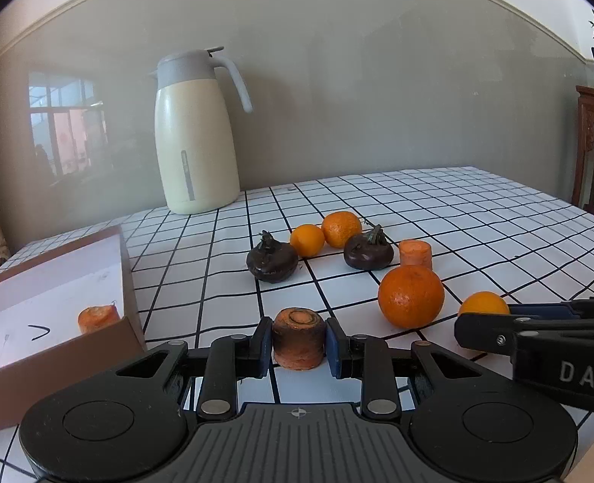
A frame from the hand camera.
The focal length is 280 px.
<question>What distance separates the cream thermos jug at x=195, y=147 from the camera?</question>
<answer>~39.5 cm</answer>
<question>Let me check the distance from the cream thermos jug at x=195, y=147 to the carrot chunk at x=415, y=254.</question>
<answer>~34.5 cm</answer>
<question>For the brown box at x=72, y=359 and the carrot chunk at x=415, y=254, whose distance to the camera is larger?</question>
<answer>The carrot chunk</answer>
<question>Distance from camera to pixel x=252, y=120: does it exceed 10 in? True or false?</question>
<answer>True</answer>
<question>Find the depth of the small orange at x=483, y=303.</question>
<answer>~13.3 cm</answer>
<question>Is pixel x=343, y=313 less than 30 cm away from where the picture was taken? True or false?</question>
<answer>True</answer>
